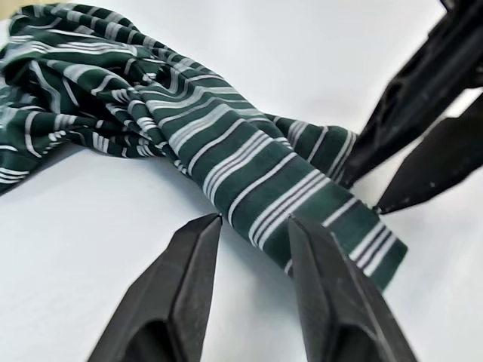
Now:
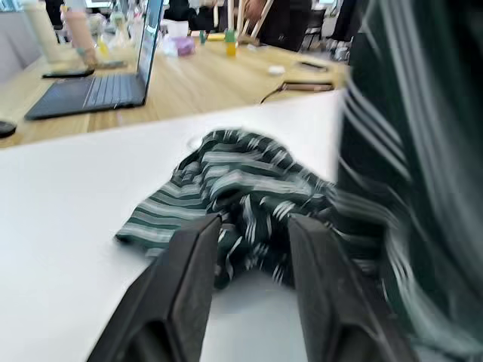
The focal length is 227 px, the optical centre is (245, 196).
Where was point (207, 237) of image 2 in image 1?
on the gripper
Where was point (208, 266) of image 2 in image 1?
on the gripper
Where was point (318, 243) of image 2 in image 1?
on the gripper
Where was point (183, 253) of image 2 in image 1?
on the gripper
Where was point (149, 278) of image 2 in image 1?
on the gripper
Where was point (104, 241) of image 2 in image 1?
out of view
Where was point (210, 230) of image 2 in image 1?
on the gripper
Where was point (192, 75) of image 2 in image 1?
out of view
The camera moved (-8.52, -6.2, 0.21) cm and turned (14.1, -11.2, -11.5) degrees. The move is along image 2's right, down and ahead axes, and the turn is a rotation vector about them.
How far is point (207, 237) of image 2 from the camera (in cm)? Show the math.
Match in image 1: it moves with the camera, so can't triangulate
Depth by eye ~ 7.7 cm
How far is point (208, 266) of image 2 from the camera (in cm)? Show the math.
Match in image 1: it moves with the camera, so can't triangulate
Depth by eye ~ 7.8 cm
